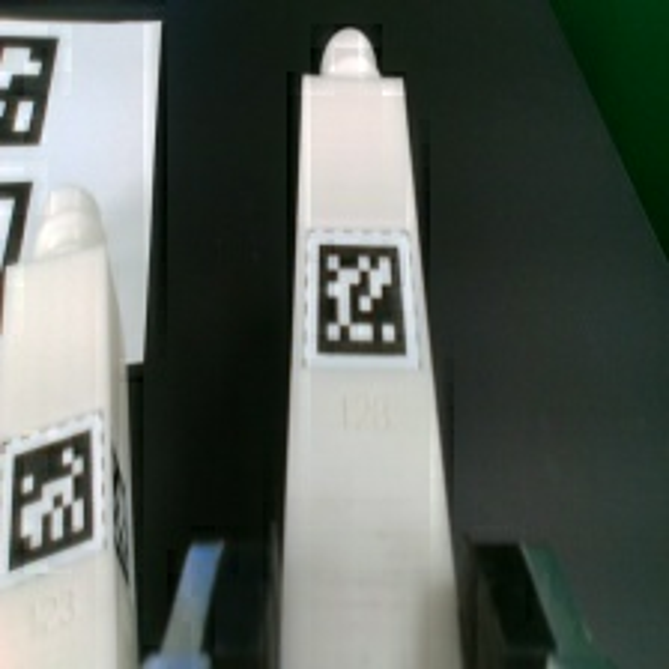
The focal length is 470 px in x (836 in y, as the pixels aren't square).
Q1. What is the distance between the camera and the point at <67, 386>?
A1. Approx. 140 millimeters

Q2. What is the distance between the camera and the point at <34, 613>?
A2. Approx. 116 millimeters

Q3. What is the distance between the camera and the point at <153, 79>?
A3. Approx. 246 millimeters

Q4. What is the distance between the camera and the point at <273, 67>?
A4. Approx. 264 millimeters

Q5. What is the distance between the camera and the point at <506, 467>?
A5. Approx. 187 millimeters

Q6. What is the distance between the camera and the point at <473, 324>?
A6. Approx. 212 millimeters

